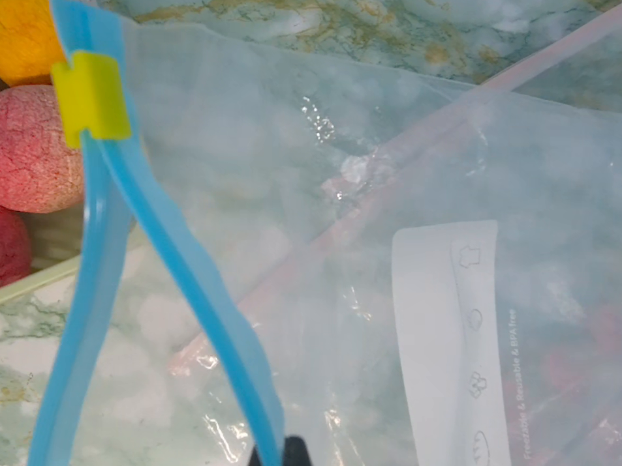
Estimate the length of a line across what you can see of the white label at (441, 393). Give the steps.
True span ≈ 5.8 cm
Edge pixels: (407, 396), (502, 390)
Span in pixels = √((502 − 407)² + (396 − 390)²) = 95 px
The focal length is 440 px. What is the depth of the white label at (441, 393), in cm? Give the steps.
Depth = focal length × true span / span in pixels = 440 × 5.8 / 95 = 26.9 cm
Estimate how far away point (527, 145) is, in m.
0.289
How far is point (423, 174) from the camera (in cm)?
28.6
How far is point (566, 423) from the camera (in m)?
0.270
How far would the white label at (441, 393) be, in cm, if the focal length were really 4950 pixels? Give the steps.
Depth = focal length × true span / span in pixels = 4950 × 5.8 / 95 = 302.2 cm
